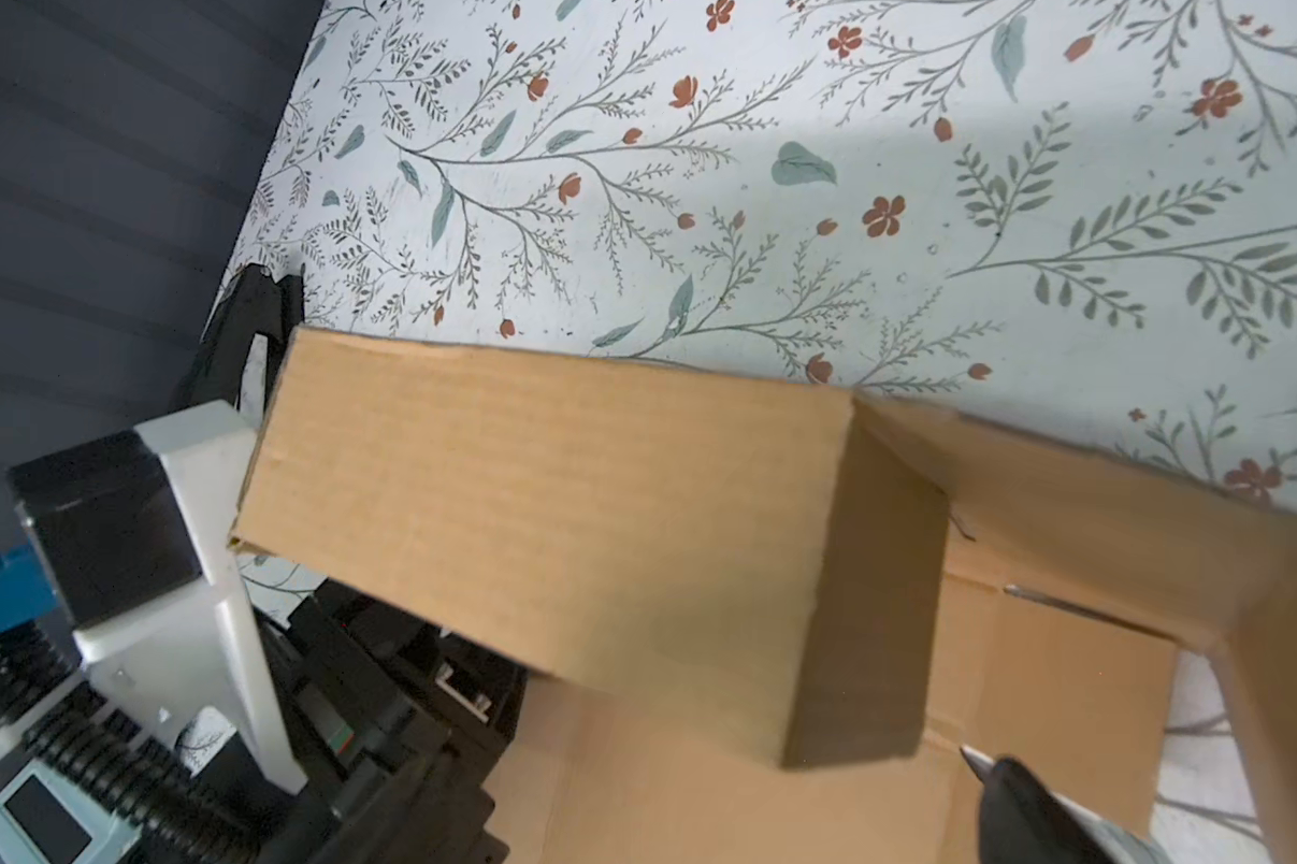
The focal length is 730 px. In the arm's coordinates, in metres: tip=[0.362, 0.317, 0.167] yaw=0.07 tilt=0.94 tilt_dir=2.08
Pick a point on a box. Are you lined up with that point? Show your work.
Box: at (677, 532)
Spot straight below the gripper: (963, 723)
Gap right in the image ~ -0.007 m
Gap up in the image ~ 0.034 m
Image right, in the arm's axes = (cos(yaw), sin(yaw)) = (cos(0.07), sin(0.07)) = (0.998, 0.070)
Image up, in the arm's axes = (-sin(yaw), cos(yaw)) = (-0.070, 0.998)
Move = gap right * image right + gap up * image up = -0.007 * (0.998, 0.070) + 0.034 * (-0.070, 0.998) = (-0.009, 0.033) m
New position = tip + move = (0.362, 0.317) + (-0.009, 0.033) = (0.353, 0.350) m
Distance to move = sqrt((-0.009)**2 + 0.033**2) = 0.034 m
Lined up (within 0.02 m)? 0.034 >= 0.02, so no
